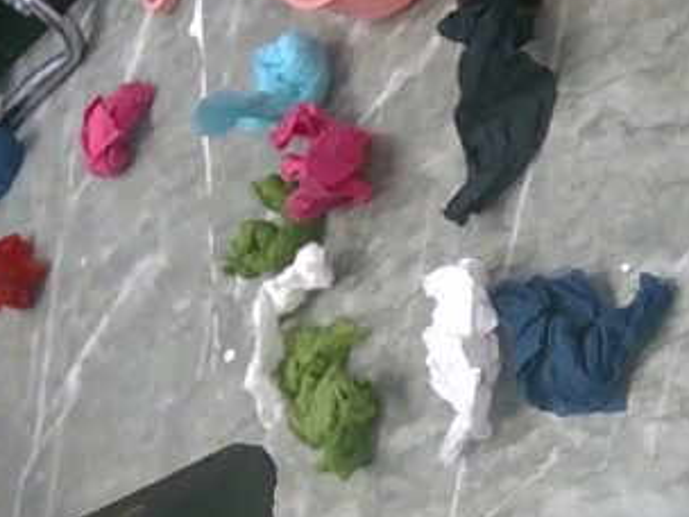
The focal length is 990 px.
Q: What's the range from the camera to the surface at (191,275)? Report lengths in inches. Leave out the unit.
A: 19.0
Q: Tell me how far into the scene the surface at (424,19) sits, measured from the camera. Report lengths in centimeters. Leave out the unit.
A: 40.0
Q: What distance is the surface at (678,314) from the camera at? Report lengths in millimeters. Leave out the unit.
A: 302
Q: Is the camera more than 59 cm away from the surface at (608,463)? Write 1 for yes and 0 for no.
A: 0
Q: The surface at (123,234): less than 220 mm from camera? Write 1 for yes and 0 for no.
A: 0
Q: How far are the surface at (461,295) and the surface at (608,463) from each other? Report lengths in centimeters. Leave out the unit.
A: 7.6
